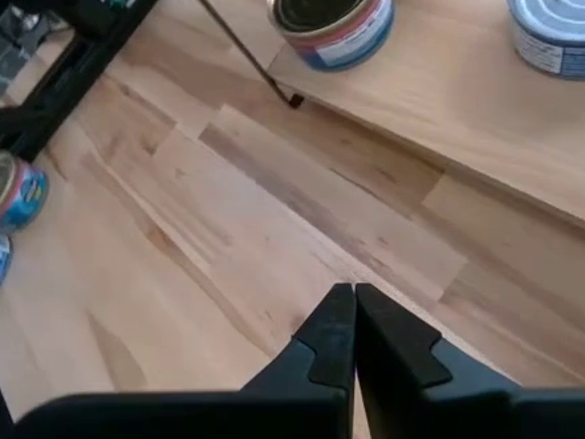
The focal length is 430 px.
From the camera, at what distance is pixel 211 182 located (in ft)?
1.308

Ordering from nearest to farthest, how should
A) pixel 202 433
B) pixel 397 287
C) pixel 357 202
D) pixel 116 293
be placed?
pixel 202 433, pixel 397 287, pixel 357 202, pixel 116 293

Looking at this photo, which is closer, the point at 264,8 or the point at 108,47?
the point at 264,8

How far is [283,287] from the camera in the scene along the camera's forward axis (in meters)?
0.324

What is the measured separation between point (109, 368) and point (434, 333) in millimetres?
368

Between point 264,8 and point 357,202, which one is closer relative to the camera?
point 357,202

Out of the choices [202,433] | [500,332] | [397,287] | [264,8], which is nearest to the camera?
[202,433]

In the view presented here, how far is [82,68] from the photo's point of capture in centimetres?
54.4

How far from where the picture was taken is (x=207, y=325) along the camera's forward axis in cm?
34.4

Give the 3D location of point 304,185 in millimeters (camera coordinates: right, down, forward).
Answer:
(10, -28, 348)

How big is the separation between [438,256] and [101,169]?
0.378 metres

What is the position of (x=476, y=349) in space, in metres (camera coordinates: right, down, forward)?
(0.110, 0.077, 0.247)

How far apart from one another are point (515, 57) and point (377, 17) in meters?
0.094

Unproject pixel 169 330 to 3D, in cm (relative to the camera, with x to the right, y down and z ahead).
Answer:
(-10.2, 9.2, 36.0)

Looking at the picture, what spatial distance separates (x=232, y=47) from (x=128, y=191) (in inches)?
7.26

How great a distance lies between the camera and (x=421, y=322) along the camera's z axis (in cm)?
8.0

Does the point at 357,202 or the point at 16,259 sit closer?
the point at 357,202

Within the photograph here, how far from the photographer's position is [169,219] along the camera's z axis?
40.7 cm

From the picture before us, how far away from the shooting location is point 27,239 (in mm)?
503

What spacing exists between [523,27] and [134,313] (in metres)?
0.360

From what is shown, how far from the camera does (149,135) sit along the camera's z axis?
1.531 feet

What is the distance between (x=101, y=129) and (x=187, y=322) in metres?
0.282

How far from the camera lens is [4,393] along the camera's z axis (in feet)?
1.399
